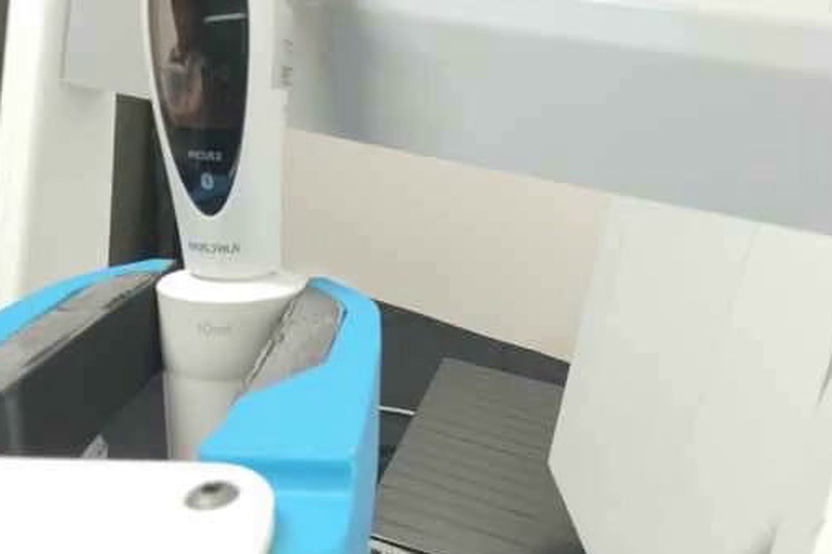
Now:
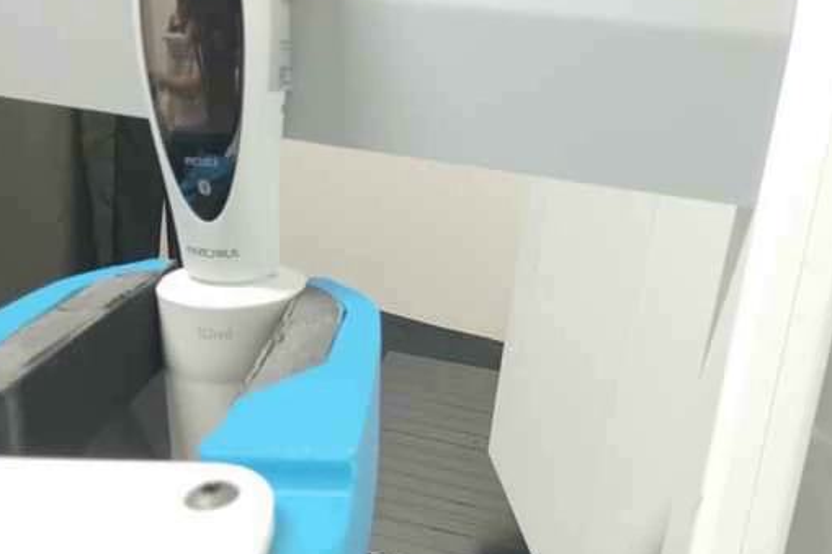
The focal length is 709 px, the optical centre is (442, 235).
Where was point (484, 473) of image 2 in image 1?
[543, 484]
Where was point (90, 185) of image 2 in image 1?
[158, 178]
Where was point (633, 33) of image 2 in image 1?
[784, 77]
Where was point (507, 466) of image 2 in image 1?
[569, 479]
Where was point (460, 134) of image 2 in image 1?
[604, 162]
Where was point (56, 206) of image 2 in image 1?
[125, 196]
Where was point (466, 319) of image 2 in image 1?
[514, 330]
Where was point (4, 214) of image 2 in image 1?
hidden
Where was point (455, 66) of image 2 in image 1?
[605, 99]
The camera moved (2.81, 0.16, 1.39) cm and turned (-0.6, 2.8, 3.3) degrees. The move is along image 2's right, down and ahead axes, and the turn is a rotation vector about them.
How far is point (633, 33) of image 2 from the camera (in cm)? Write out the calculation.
In image 1: (784, 77)
Lens distortion: small
Without the rotation = (784, 77) rotated by (0.6, -2.8, -3.3) degrees = (733, 55)
Shift in x = 733 - 633 = 100 px
Pixels from centre = 733 - 442 = 291 px
Depth = (focal length · move right - pixels from centre · move ahead) / shift = (709 · 2.81 - 291 · 1.39) / 100 = (1992.29 - 404.49) / 100 = 1587.8 / 100 = 15.9 cm
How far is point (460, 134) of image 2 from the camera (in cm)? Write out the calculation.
In image 1: (604, 162)
Lens distortion: small
Without the rotation = (604, 162) rotated by (0.6, -2.8, -3.3) degrees = (563, 147)
Shift in x = 563 - 460 = 103 px
Pixels from centre = 563 - 442 = 121 px
Depth = (focal length · move right - pixels from centre · move ahead) / shift = (709 · 2.81 - 121 · 1.39) / 103 = (1992.29 - 168.19) / 103 = 1824.1 / 103 = 17.7 cm
